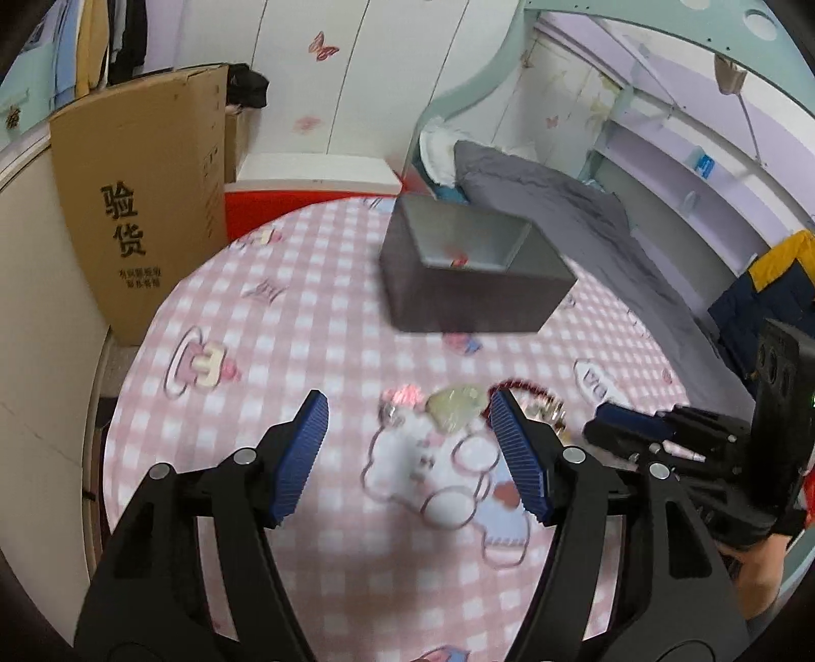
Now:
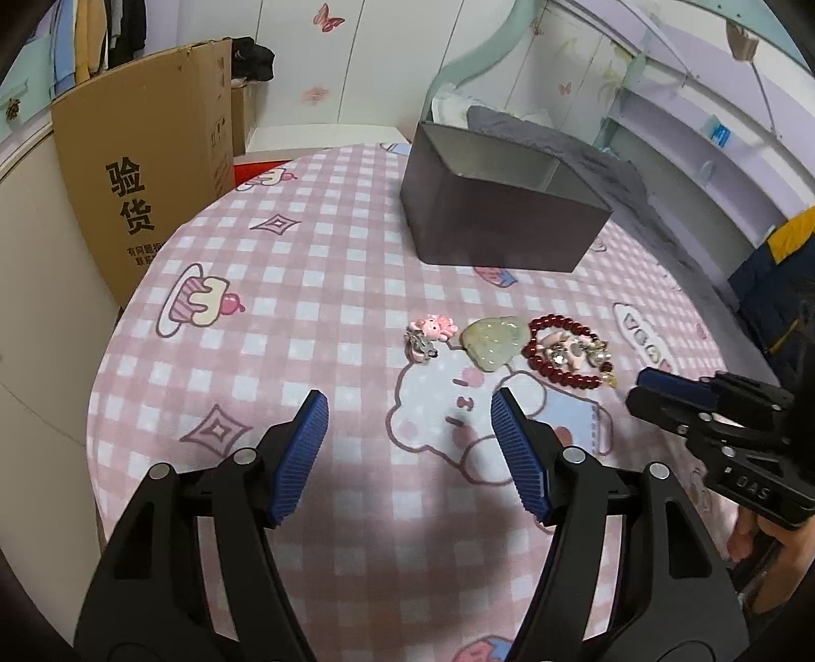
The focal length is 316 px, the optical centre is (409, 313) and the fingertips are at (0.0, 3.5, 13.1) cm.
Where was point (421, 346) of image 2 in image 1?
[391, 413]
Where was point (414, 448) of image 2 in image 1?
[383, 499]
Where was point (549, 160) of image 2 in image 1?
[521, 225]
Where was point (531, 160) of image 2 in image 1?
[502, 229]
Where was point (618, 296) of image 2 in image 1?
[581, 352]
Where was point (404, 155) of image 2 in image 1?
[386, 214]
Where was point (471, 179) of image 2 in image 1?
[439, 269]
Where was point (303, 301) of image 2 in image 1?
[292, 371]
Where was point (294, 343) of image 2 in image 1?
[284, 410]
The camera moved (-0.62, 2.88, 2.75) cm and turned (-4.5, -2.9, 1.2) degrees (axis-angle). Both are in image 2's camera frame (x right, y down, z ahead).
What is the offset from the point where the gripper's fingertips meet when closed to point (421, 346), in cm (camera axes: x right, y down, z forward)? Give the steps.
Match in image 1: (391, 413)
Lens distortion: too large to triangulate
Depth by eye ≈ 15.2 cm
Right of the camera = (x − centre x) × depth / focal length = (421 − 409) × 15.2 / 316 = 0.6 cm
Down from the camera = (y − centre y) × depth / focal length = (346 − 313) × 15.2 / 316 = 1.6 cm
Offset = (right, down, depth) − fingertips = (0.6, 1.6, 15.2) − (0.0, 3.5, 13.1) = (0.6, -1.9, 2.1) cm
Is that point where the fingertips would close? no
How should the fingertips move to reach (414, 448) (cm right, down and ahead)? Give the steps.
Match in image 1: (383, 499)
Lens distortion: too large to triangulate
Depth by eye ≈ 12.7 cm
Right of the camera ≈ 0.2 cm
Down from the camera ≈ 5.8 cm
Offset = (right, down, depth) − fingertips = (0.2, 5.8, 12.7) − (0.0, 3.5, 13.1) = (0.2, 2.3, -0.4) cm
Is that point where the fingertips would close? no
